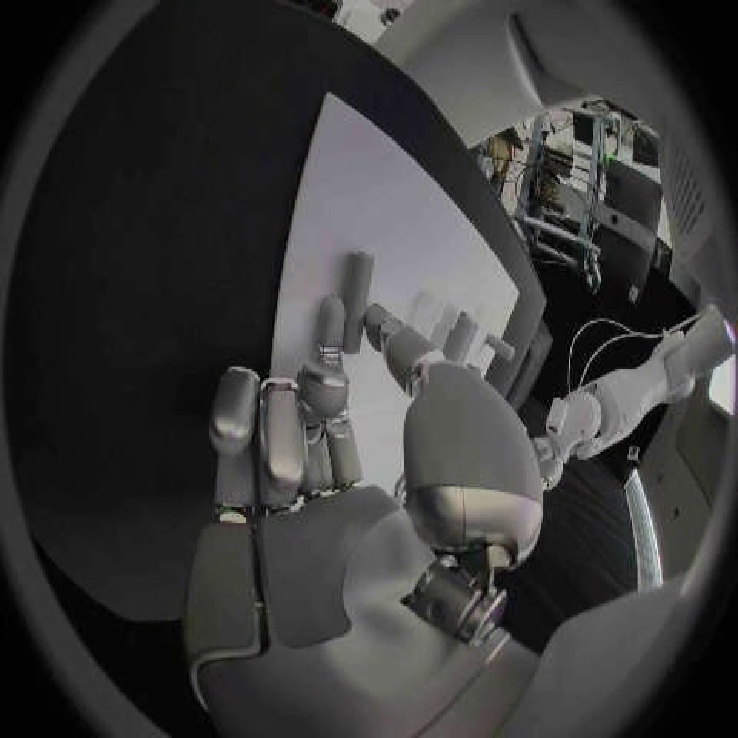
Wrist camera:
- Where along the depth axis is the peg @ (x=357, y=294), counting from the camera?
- 0.117 meters
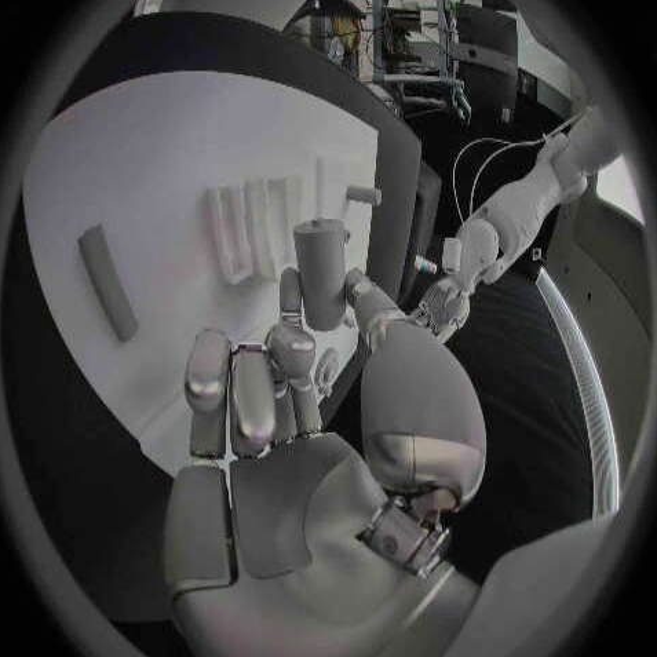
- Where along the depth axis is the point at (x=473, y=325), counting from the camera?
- 1.106 meters
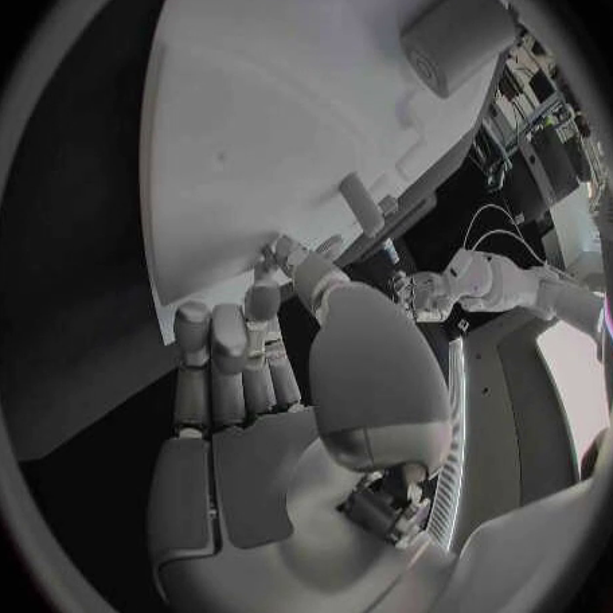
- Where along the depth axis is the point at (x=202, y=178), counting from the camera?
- 0.051 meters
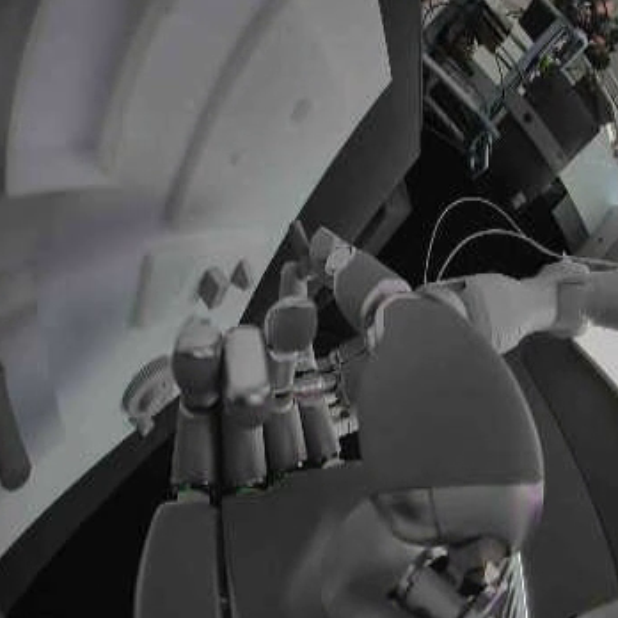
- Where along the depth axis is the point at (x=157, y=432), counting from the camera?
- 0.315 meters
